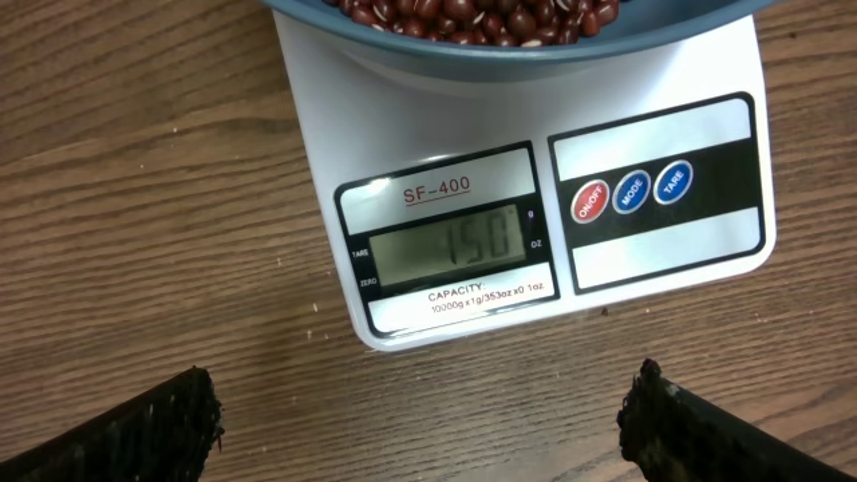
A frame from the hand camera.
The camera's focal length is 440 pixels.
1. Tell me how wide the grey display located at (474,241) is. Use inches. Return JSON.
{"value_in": 0.7}
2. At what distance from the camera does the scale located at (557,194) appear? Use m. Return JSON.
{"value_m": 0.148}
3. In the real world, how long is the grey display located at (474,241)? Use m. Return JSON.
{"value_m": 0.051}
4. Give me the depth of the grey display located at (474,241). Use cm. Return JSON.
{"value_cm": 15.1}
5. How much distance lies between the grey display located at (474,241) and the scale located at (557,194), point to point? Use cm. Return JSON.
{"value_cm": 3.2}
